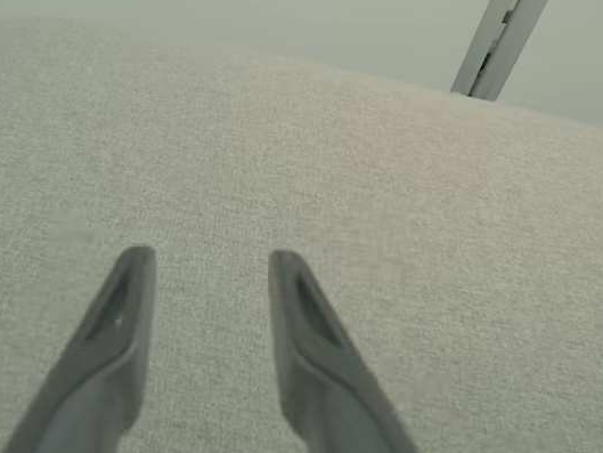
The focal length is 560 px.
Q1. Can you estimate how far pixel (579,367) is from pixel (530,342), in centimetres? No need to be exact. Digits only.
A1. 2

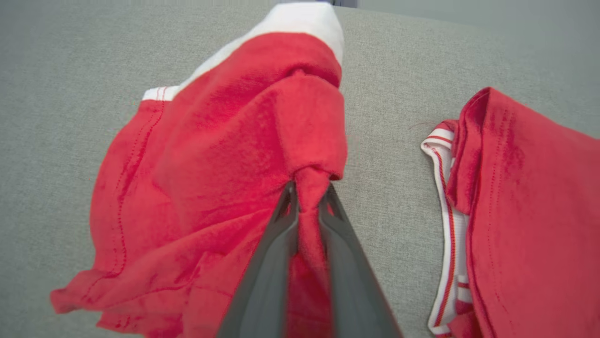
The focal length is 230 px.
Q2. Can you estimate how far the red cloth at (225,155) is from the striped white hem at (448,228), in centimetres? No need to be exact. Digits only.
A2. 17

